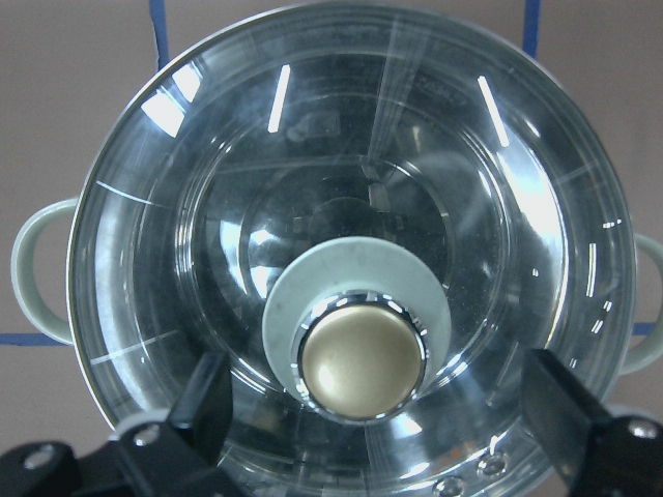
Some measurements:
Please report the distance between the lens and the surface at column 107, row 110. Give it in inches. about 12.6 in
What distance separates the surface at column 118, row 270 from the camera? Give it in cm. about 21.5 cm
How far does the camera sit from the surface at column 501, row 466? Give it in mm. about 216 mm
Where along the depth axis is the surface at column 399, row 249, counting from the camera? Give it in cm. about 17.2 cm
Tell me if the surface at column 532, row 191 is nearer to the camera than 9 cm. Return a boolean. false
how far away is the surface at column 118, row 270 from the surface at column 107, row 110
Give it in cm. about 15.6 cm
